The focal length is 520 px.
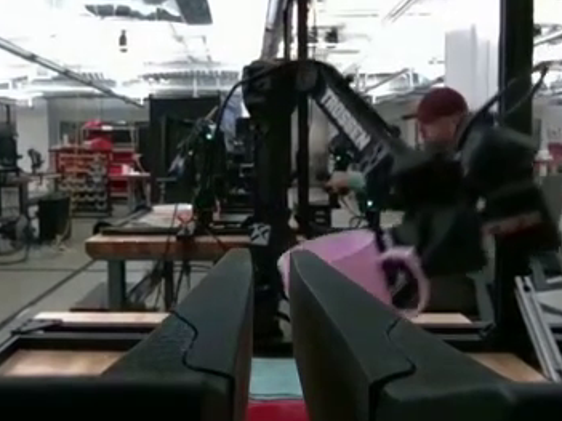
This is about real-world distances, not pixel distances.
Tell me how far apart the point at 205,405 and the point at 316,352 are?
49 millimetres

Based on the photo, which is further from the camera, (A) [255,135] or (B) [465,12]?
(B) [465,12]

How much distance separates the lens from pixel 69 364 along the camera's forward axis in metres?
0.702

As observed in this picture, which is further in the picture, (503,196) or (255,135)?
(255,135)

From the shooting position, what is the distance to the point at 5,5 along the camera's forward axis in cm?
483.7

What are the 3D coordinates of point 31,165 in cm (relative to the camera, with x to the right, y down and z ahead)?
(-266.9, -47.6, 528.1)

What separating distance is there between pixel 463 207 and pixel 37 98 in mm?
5724

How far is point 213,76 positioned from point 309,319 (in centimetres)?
578.8

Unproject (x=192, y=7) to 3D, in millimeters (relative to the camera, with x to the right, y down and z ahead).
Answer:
(-874, -2015, 4986)

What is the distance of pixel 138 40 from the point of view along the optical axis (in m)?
5.347

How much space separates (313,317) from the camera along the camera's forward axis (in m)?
0.086

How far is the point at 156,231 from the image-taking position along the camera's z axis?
77.76 inches

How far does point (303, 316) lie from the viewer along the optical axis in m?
0.093

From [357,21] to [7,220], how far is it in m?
4.101

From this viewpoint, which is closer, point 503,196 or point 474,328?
point 503,196

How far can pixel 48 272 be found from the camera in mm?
4449

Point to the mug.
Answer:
(354,271)

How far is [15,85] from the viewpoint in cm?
521.7
